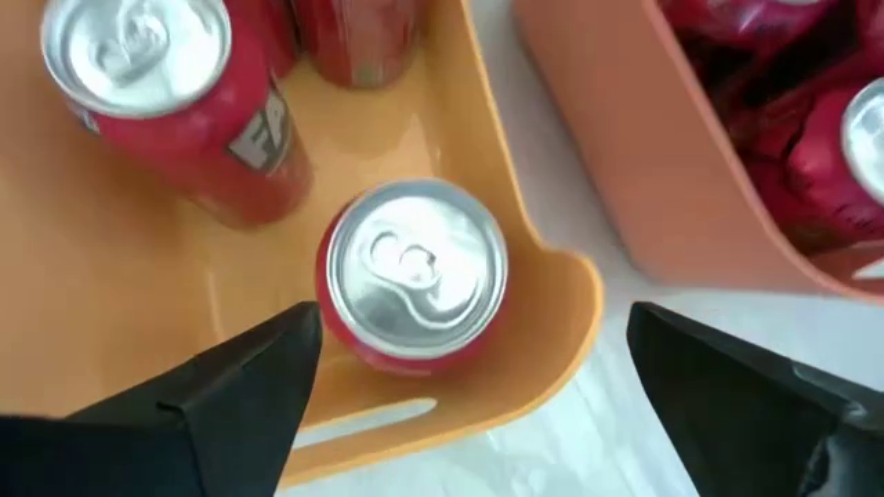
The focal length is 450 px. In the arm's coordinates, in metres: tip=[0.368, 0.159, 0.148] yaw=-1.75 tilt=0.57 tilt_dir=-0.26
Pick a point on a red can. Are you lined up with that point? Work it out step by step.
Red can: at (415, 269)
Where the gripper would land: (473, 330)
Offset right in the picture ~ -0.019 m
Offset up in the picture ~ 0.018 m
Picture right, in the arm's axes = (cos(yaw), sin(yaw)) = (cos(-1.75), sin(-1.75)) = (-0.178, -0.984)
Picture up, in the arm's axes = (-sin(yaw), cos(yaw)) = (0.984, -0.178)
Move = offset right * picture right + offset up * picture up = -0.019 * (-0.178, -0.984) + 0.018 * (0.984, -0.178) = (0.021, 0.015) m
New position = tip + move = (0.368, 0.159) + (0.021, 0.015) = (0.389, 0.174) m
Distance to move = sqrt(0.021**2 + 0.015**2) = 0.026 m
Lined up (within 0.02 m)? 0.026 >= 0.02, so no
